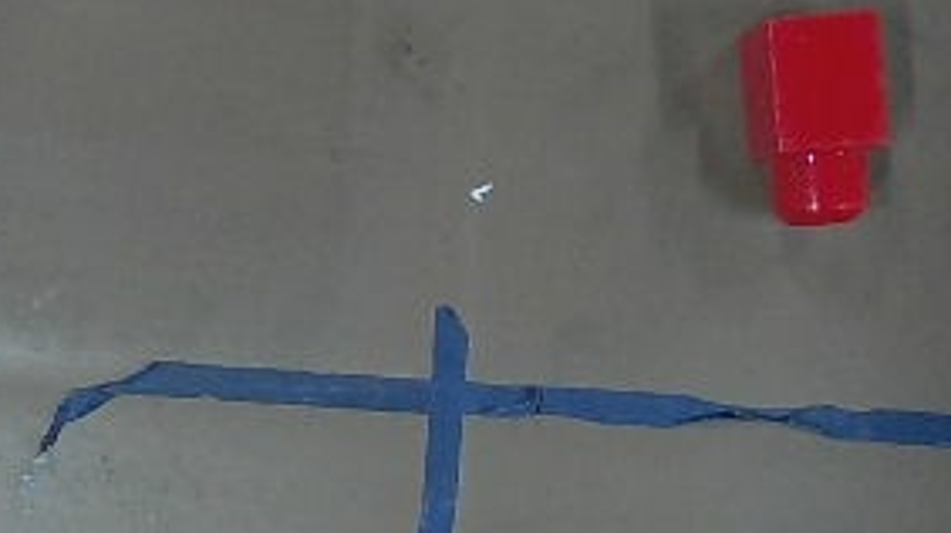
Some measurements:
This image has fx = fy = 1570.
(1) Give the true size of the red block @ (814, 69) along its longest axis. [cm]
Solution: Approximately 5.7 cm.
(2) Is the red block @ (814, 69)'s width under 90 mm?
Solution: yep
